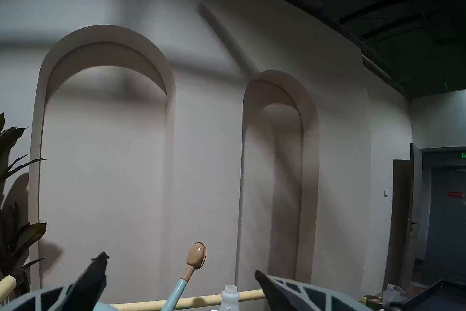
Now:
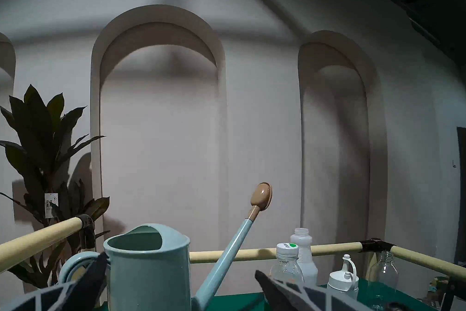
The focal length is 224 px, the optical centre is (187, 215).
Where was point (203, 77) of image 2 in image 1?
[153, 104]
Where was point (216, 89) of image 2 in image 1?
[165, 117]
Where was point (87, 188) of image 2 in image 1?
[22, 210]
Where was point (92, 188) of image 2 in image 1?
[28, 211]
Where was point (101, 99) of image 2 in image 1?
[44, 118]
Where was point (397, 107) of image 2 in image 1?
[332, 145]
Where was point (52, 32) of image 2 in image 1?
[4, 41]
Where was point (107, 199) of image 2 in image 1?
[44, 225]
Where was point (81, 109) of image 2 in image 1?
[21, 130]
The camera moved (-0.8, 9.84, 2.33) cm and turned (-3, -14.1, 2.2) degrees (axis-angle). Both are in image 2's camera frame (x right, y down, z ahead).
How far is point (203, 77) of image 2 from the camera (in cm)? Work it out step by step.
In image 1: (153, 104)
Lens distortion: too large to triangulate
Depth by eye ≈ 144.9 cm
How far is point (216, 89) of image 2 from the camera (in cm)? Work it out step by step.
In image 1: (165, 117)
Lens distortion: too large to triangulate
Depth by eye ≈ 146.5 cm
